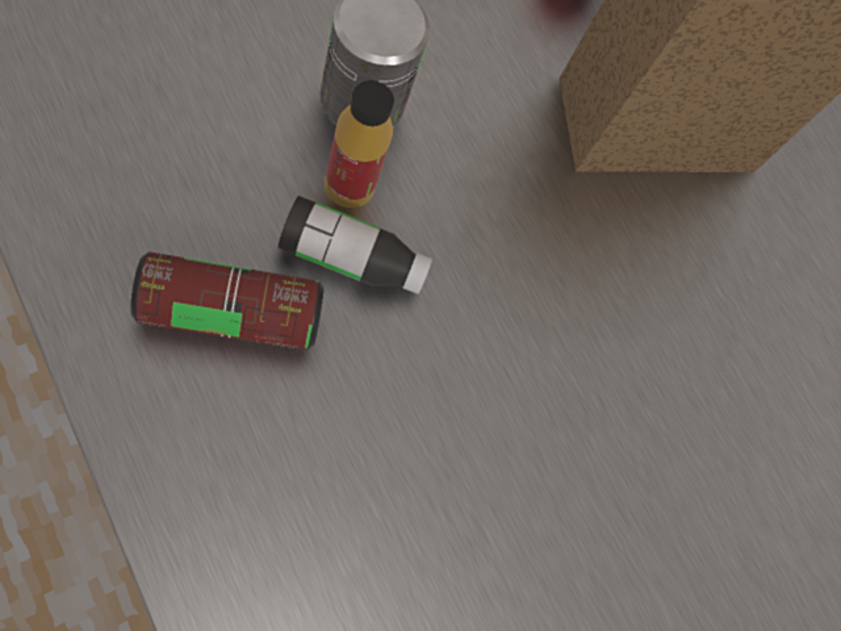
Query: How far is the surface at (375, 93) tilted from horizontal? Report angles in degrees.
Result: 0
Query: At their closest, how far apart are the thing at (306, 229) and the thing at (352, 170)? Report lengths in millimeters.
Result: 20
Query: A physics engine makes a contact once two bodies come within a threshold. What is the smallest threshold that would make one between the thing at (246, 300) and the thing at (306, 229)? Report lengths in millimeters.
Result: 19
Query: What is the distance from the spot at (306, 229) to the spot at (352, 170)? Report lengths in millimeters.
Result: 57
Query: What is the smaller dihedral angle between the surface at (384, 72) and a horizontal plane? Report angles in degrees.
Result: 90
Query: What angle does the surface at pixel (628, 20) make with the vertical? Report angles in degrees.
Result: 0
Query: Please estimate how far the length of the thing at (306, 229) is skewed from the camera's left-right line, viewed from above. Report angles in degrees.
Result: 19
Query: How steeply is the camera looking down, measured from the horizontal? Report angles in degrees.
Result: 66
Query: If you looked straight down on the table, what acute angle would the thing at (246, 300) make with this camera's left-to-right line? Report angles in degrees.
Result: 6
